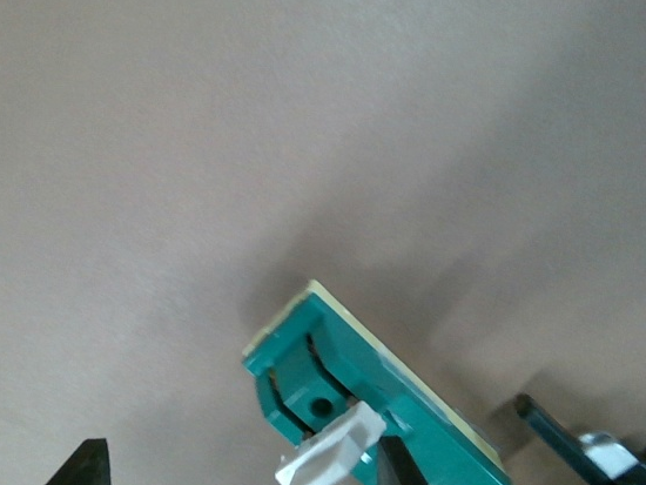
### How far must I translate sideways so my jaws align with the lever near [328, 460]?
Probably 0.03 meters right.

